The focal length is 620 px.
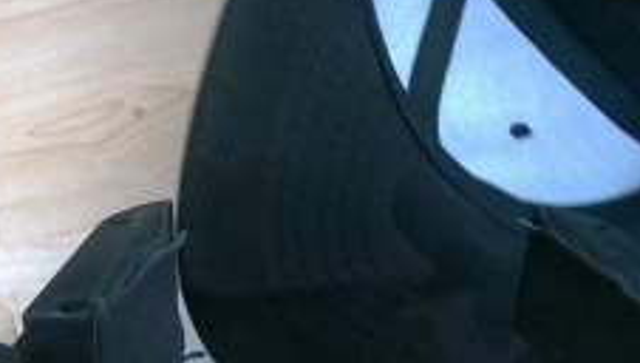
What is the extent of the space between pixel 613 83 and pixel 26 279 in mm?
237

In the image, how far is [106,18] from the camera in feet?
0.851

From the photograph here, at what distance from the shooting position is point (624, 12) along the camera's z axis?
270 millimetres

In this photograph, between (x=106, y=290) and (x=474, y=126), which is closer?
(x=106, y=290)

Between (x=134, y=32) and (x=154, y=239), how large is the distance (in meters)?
0.189

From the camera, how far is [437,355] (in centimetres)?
14.8

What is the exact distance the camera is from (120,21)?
0.259m

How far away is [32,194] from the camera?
0.206 meters

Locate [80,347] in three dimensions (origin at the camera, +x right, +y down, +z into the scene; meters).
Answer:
(-0.028, 0.019, 0.069)

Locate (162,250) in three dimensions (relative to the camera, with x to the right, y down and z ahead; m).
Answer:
(-0.023, 0.010, 0.087)

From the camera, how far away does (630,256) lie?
8.6cm

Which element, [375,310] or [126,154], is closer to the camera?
[375,310]

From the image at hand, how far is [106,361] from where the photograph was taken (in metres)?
0.070

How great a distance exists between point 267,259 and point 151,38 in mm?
157

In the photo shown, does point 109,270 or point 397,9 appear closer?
point 109,270

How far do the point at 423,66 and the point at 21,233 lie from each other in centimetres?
16.6

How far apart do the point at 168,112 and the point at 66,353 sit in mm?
174

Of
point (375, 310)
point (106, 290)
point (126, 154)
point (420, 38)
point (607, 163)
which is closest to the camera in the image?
point (106, 290)

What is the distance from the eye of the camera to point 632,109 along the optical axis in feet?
0.839

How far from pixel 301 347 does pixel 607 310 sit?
75 mm

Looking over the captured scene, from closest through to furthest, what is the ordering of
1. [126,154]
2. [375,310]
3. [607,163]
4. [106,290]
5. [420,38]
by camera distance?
[106,290] < [375,310] < [126,154] < [607,163] < [420,38]

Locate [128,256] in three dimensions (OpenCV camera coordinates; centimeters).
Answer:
(-2.6, 1.0, 8.2)

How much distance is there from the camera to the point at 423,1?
0.277 m
